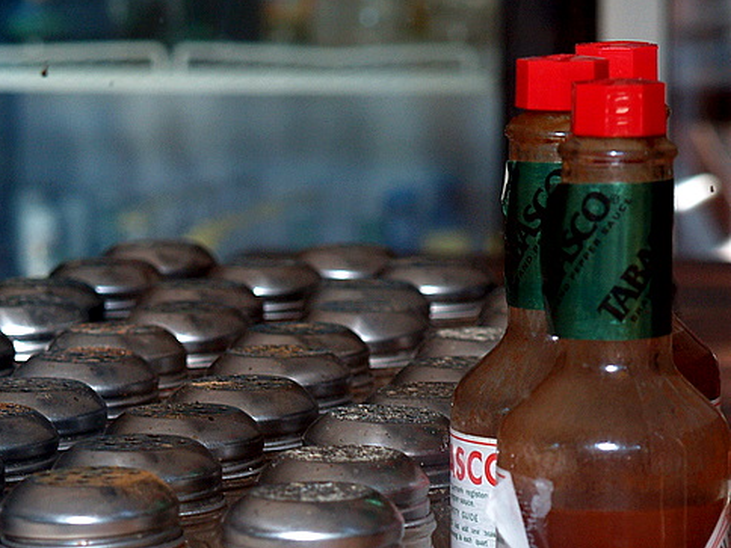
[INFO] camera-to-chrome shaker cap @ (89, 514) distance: 79.4 centimetres.
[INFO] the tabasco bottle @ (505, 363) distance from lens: 86.3 centimetres.
